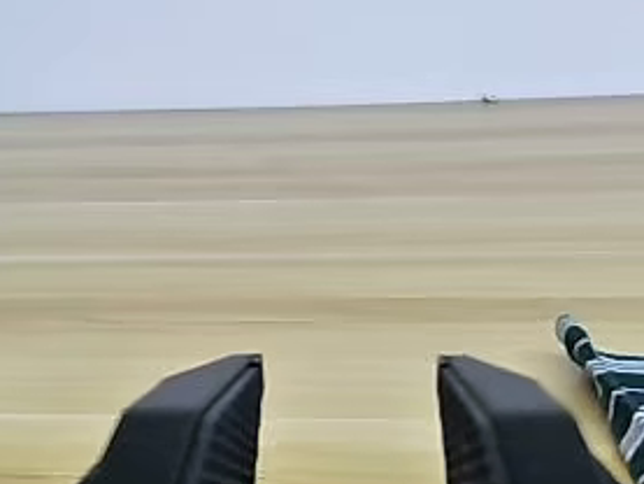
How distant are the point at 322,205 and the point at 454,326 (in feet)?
0.669

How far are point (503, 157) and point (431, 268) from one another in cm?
23.3

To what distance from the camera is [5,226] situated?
54.0 centimetres

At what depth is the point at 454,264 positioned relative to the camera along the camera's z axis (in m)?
0.448

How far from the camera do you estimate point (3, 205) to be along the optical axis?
58.5 cm

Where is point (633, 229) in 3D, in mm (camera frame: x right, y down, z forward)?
(212, -8, 481)

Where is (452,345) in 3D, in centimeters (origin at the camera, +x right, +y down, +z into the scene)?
(6.8, 5.4, 36.1)

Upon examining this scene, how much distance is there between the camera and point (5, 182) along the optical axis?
2.085 ft

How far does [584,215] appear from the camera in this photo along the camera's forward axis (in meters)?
0.506

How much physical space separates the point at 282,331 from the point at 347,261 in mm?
92

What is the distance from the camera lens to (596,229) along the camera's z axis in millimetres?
484

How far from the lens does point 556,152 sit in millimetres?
636

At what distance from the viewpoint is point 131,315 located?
0.406m

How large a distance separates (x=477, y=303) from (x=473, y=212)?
0.136 metres

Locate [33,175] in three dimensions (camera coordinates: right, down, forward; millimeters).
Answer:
(-264, -59, 654)

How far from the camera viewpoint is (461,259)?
1.492 ft
